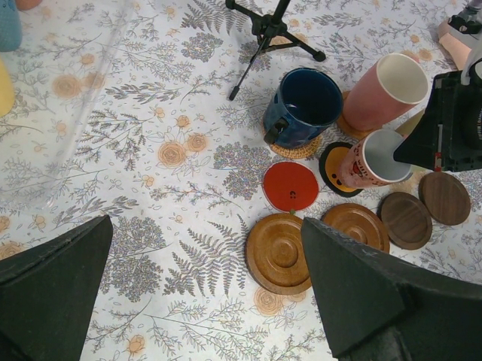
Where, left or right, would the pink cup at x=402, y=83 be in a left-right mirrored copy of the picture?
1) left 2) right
1)
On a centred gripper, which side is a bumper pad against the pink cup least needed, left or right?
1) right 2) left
2)
